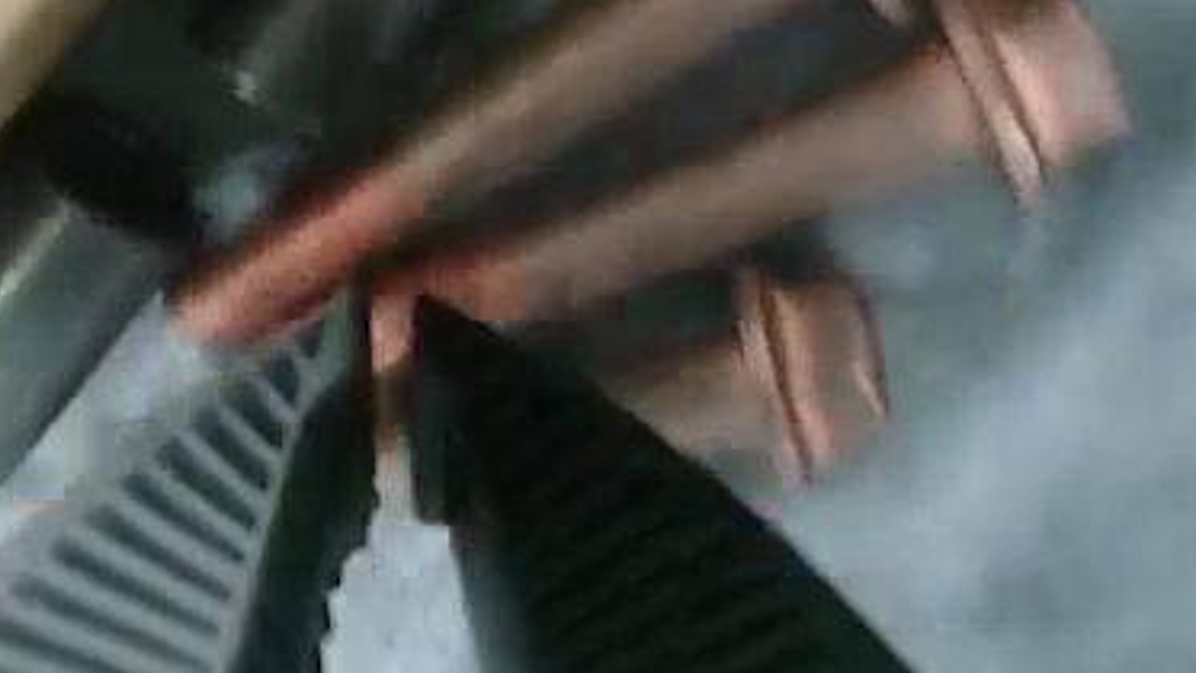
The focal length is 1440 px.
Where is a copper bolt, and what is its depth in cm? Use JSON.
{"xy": [1014, 84], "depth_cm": 11.5}
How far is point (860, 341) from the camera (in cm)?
12.9
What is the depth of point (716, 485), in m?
0.105
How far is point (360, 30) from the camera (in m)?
0.122
